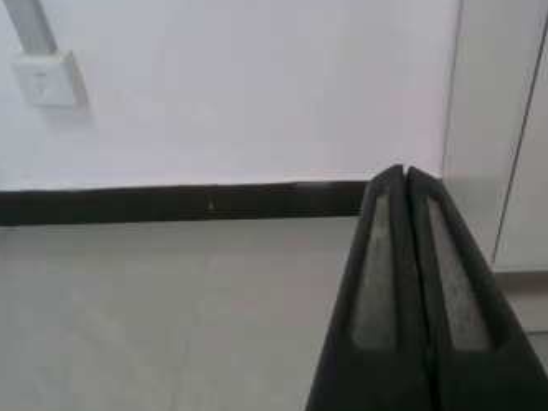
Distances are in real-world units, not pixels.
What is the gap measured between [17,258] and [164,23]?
347 millimetres

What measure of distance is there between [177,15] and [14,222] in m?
0.36

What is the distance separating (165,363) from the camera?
1.902 feet

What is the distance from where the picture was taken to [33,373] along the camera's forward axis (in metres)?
0.59

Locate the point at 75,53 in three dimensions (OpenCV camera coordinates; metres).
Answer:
(-0.203, -0.158, 0.600)

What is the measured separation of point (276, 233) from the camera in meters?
0.70

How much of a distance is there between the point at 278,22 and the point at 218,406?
38.9 centimetres

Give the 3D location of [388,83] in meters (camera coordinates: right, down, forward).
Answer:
(0.128, -0.137, 0.593)

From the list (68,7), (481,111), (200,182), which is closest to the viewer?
(481,111)

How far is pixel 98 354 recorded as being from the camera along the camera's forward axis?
598mm

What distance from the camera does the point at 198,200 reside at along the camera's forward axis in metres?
0.71

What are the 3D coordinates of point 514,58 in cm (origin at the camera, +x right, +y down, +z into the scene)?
(17.6, -10.9, 37.6)

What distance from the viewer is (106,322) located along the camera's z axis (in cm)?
62.7

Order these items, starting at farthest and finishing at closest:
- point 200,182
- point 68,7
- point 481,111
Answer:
point 200,182 → point 68,7 → point 481,111

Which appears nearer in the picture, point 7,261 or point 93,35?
point 93,35

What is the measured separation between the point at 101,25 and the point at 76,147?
0.519 ft

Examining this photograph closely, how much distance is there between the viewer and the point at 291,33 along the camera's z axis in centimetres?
56.8

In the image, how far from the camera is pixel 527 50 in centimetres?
34.9

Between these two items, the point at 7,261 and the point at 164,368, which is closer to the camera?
the point at 164,368

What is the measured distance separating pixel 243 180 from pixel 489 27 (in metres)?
0.36

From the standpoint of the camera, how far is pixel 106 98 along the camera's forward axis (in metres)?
0.63

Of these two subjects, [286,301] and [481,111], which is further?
[286,301]

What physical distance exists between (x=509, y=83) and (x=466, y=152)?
14.0 cm
